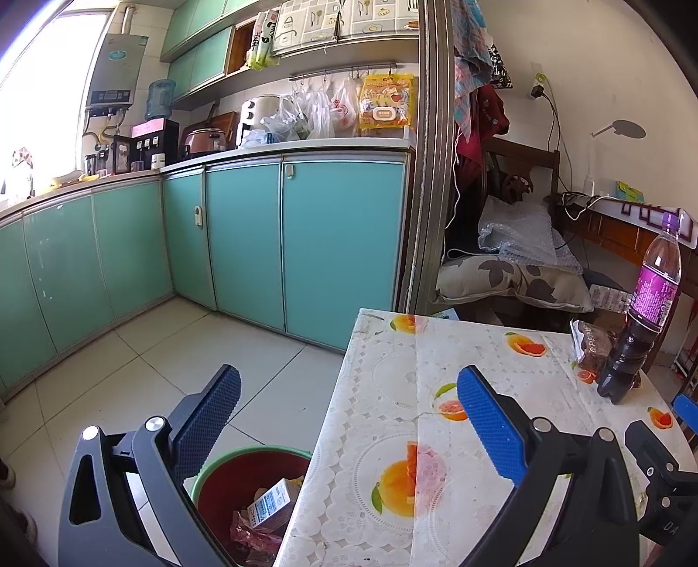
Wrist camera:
Question: delta depth the spot at pixel (520,179) vs the spot at pixel (474,348)? Tell me briefly.
Answer: 58.8 centimeters farther.

Question: Need to know the nearer one: the spot at pixel (414,141) or the spot at pixel (315,248). Tell me briefly.
Answer: The nearer one is the spot at pixel (414,141).

Question: Depth of the spot at pixel (393,93) minus depth of the spot at pixel (371,183)? Tell me briefly.
Answer: Estimated 19.8 centimeters.

Question: Let me know the depth of the spot at pixel (169,192). Tell me briefly.
Answer: Looks like 107.7 centimeters.

Question: How far is the spot at pixel (414,141) located from the spot at pixel (393,93)? Tell me briefly.
Answer: Somewhere around 53.2 centimeters.

Question: How far is the spot at pixel (371,183) located from the spot at pixel (520,179)? Tell me briefly.
Answer: Estimated: 72.6 centimeters.

